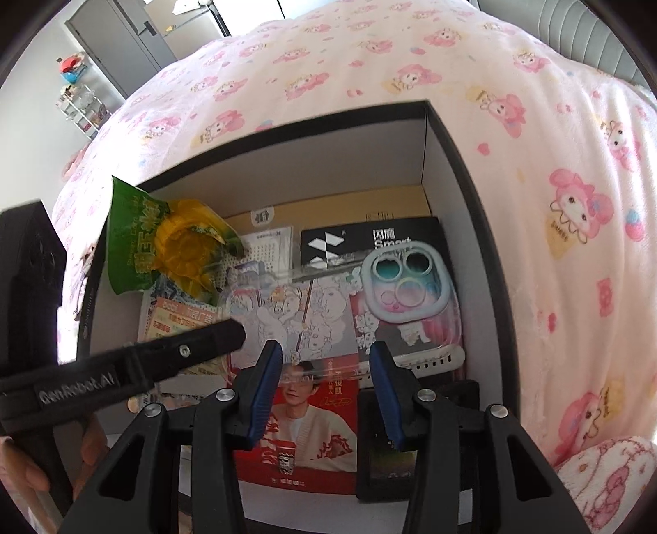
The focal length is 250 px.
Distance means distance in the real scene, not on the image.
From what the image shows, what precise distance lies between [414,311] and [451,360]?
0.037 meters

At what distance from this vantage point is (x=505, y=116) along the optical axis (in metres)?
0.195

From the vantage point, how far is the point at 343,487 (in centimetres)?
11.4

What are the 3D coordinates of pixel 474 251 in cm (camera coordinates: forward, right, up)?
(10.7, 7.2, 1.4)

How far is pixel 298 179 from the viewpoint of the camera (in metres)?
0.189

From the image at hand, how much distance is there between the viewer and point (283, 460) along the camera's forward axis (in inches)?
4.97

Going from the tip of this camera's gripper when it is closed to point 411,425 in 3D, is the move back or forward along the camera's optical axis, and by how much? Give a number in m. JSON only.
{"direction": "back", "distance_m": 0.063}

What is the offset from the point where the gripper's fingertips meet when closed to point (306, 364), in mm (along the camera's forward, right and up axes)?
(13, -13, -11)

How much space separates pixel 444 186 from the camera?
13.9cm

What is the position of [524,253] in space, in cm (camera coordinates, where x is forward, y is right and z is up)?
(15.9, 16.0, 2.3)

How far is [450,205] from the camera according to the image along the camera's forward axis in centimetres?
13.4

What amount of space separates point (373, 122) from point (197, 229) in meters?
0.146

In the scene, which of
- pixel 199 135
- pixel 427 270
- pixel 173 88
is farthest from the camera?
pixel 173 88

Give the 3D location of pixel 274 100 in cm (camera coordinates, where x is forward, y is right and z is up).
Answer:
(31.8, -8.2, 28.4)

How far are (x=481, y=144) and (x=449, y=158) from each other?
0.485 ft

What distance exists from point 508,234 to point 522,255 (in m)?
0.021

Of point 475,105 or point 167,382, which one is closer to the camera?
point 167,382

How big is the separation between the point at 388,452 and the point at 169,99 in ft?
2.569

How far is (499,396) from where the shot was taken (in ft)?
0.264

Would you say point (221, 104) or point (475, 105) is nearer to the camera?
point (475, 105)

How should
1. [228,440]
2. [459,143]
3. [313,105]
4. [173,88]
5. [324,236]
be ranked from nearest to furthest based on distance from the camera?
1. [228,440]
2. [324,236]
3. [459,143]
4. [313,105]
5. [173,88]

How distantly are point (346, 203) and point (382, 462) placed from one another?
7.62 inches

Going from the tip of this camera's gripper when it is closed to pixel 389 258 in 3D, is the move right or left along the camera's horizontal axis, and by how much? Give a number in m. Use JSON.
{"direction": "right", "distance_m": 0.038}

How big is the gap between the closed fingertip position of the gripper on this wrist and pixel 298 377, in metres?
0.029

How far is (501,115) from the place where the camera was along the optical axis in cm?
19.8

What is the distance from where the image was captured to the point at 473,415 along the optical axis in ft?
0.224

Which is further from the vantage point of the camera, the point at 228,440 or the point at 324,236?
the point at 324,236
